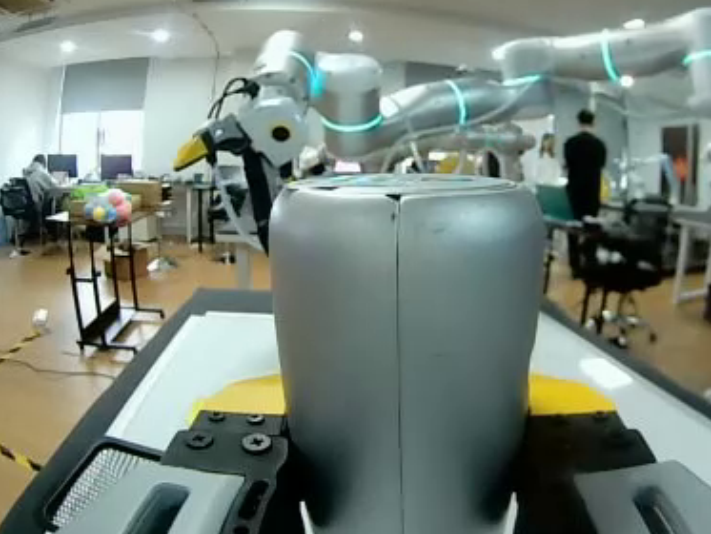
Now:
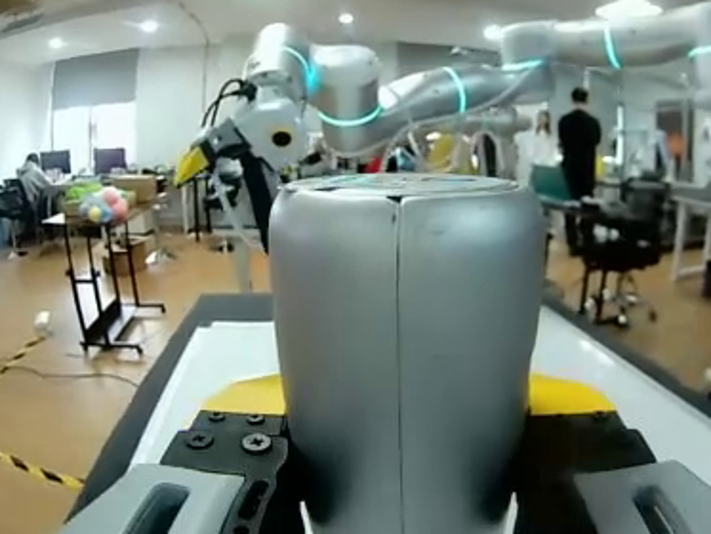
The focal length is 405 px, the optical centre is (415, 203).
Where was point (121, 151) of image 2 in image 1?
[127, 158]
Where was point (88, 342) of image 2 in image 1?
[85, 341]
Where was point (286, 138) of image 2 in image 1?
[286, 133]
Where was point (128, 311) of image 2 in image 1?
[127, 314]
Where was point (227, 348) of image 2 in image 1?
[219, 337]
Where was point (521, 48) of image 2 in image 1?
[521, 63]
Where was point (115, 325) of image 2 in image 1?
[113, 326]
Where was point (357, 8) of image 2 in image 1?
[366, 25]
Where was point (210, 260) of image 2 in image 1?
[212, 270]
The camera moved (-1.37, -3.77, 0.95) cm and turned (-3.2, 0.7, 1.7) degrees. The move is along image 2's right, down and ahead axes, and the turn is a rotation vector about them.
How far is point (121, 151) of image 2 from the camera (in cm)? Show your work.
Match in image 1: (127, 158)
Lens distortion: too large to triangulate
Estimated depth ≈ 413.4 cm
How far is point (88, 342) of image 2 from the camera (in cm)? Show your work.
Match in image 1: (85, 341)
Lens distortion: too large to triangulate
Estimated depth ≈ 157.7 cm
